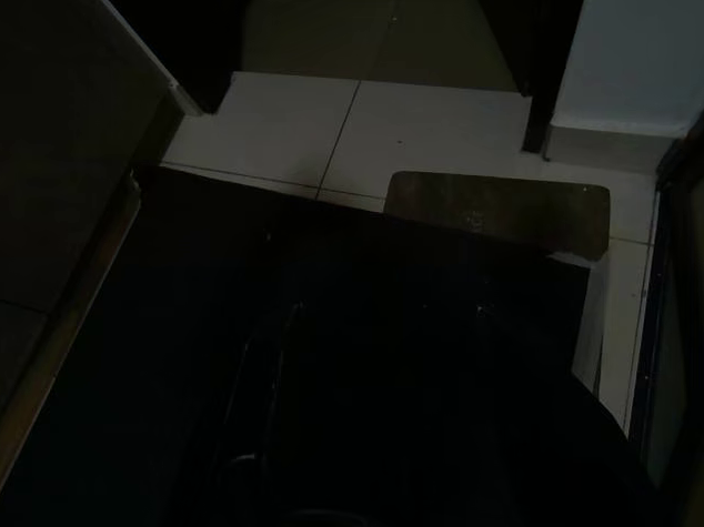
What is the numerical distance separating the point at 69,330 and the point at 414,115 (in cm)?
80.2

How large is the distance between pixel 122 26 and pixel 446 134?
0.63m

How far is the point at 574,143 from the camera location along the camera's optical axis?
0.73m

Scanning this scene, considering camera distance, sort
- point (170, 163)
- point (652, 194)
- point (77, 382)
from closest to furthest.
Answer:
point (652, 194)
point (77, 382)
point (170, 163)

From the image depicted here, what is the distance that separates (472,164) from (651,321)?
38.5cm

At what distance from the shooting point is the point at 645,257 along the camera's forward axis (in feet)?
2.31

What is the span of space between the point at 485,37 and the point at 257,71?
52.2cm

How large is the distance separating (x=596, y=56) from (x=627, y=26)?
5.3 cm

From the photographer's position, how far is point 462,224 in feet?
2.57

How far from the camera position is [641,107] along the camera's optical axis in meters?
0.63

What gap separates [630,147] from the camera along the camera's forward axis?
692mm

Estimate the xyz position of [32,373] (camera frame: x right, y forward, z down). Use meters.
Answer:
(-0.589, 0.827, 0.203)

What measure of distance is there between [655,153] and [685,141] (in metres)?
0.05

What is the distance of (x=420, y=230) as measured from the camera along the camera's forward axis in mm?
796

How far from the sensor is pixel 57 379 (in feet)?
2.83

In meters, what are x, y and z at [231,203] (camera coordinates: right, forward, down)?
(-0.243, 0.906, -0.123)

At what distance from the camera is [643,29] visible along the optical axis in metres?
0.52

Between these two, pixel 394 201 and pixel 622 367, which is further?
pixel 394 201

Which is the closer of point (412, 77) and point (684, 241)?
point (684, 241)

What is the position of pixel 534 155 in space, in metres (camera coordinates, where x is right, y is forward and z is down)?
(0.328, 0.798, -0.194)

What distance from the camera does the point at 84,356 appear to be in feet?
2.84

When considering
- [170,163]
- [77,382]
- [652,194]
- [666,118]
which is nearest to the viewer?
[666,118]

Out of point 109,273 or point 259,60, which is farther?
point 259,60
